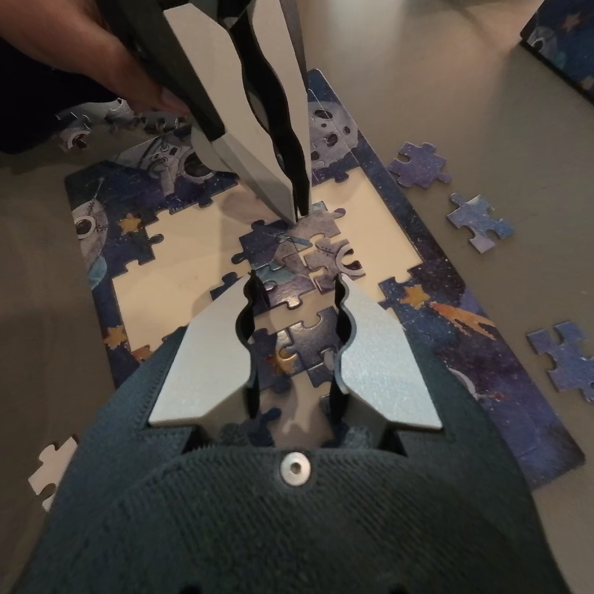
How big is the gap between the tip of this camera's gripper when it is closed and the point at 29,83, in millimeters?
223

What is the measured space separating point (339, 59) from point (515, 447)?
287 mm

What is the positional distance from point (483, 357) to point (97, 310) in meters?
0.236

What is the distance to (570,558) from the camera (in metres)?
0.114

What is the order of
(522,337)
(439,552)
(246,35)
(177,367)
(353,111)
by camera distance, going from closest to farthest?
(439,552)
(177,367)
(246,35)
(522,337)
(353,111)

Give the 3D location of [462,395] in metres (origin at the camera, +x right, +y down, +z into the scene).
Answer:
(0.046, 0.027, 0.069)

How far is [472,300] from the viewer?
146mm

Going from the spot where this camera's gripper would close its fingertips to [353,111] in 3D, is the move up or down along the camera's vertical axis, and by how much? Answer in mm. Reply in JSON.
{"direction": "up", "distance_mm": 124}

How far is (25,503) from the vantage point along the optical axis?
13.8cm

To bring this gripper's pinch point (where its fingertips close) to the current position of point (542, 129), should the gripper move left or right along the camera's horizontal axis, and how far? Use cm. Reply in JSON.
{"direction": "right", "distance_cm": 16.8}

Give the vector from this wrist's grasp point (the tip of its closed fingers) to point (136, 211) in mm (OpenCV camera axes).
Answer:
(-115, -47, 26)

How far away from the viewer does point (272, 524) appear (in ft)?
0.140

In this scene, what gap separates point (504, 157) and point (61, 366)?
31.8 cm

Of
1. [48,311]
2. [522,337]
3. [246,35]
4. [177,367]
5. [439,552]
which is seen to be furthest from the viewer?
[48,311]

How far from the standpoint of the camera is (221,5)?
0.388 feet

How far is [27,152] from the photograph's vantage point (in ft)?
0.657

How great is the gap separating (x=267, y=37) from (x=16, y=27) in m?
0.109

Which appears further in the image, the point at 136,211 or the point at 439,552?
the point at 136,211

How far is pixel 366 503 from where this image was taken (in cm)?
4.5

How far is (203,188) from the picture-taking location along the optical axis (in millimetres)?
179

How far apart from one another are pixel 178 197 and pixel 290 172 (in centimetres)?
8.6

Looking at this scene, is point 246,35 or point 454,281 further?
point 454,281

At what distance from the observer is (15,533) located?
0.440 ft

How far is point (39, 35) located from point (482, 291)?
24.9cm

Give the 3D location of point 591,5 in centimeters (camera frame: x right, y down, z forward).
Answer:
(18.5, -18.3, 15.7)

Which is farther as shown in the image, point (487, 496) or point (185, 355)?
point (185, 355)

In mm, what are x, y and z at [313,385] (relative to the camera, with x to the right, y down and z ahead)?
(10, 50, 141)
